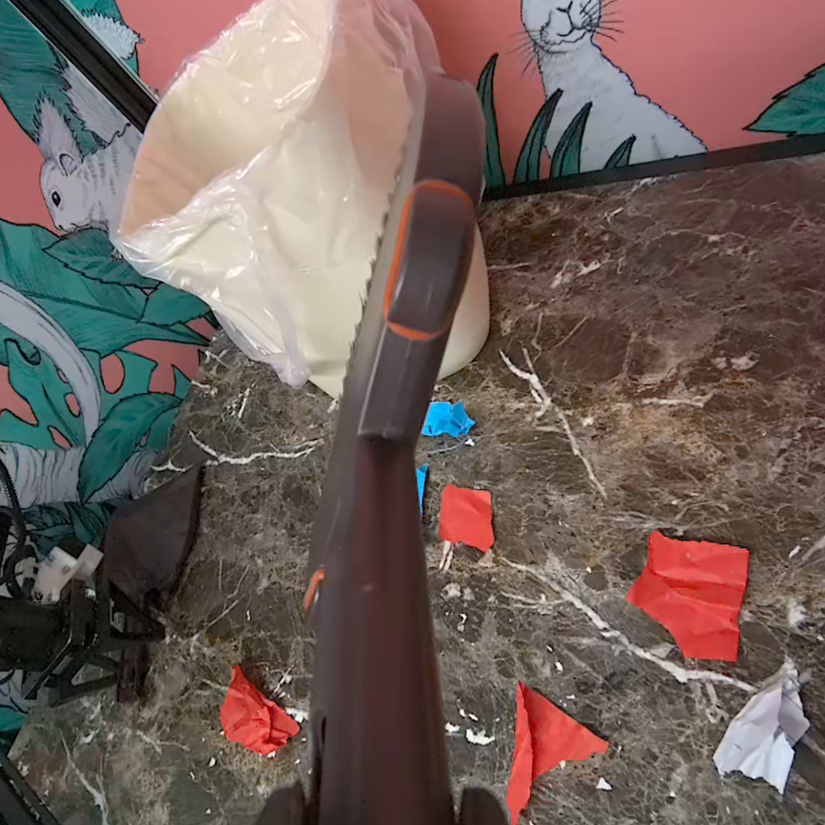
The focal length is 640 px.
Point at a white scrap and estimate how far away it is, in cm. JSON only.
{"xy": [765, 732], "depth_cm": 33.0}
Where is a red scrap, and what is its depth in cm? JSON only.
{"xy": [696, 577], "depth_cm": 39.8}
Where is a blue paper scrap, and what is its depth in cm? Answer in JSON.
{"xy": [448, 422], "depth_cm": 56.2}
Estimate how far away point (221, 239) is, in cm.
44.2
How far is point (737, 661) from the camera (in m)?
0.371
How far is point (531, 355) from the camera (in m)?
0.551
